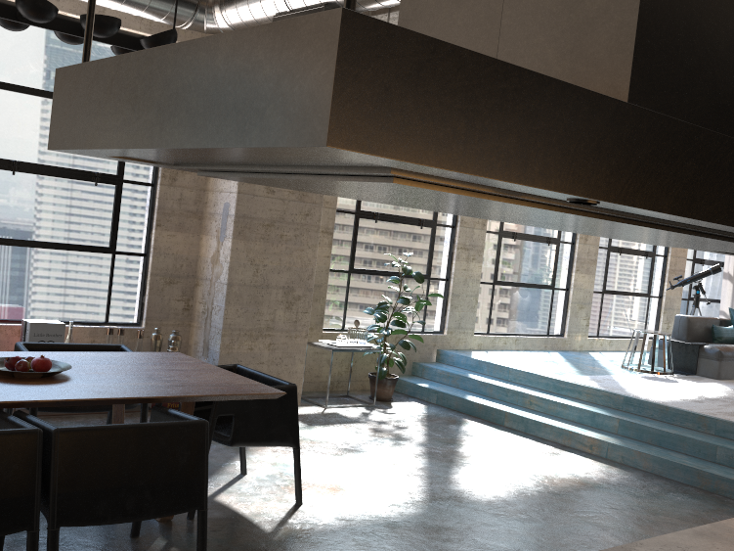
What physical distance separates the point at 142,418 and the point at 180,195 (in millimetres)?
2894

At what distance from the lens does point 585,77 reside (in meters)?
0.93

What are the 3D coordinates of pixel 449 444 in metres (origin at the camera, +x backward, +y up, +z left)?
(-7.26, -1.42, -0.69)

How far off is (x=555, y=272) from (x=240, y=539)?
24.9 ft

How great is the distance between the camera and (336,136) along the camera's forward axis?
571mm

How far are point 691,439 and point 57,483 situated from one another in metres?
5.31

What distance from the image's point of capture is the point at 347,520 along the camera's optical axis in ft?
16.6

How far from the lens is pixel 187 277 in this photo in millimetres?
8037

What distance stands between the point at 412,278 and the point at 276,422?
491 cm

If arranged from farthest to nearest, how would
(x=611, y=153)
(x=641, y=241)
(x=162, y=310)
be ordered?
(x=162, y=310)
(x=641, y=241)
(x=611, y=153)

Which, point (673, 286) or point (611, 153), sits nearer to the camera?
point (611, 153)

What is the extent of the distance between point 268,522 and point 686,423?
14.0 feet

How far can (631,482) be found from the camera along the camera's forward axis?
6.61 meters

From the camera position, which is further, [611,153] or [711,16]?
[711,16]

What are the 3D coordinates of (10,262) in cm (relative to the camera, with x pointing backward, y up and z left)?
(-715, 10, 287)

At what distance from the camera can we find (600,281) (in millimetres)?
11983

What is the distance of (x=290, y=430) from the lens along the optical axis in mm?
5163

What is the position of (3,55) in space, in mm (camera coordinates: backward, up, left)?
(-6953, 1724, 2843)

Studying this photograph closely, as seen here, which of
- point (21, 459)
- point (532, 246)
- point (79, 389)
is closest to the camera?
point (21, 459)

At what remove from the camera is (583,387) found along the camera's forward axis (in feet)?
27.6

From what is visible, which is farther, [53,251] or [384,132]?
[53,251]

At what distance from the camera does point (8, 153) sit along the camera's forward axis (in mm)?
7054

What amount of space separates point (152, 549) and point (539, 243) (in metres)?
7.72
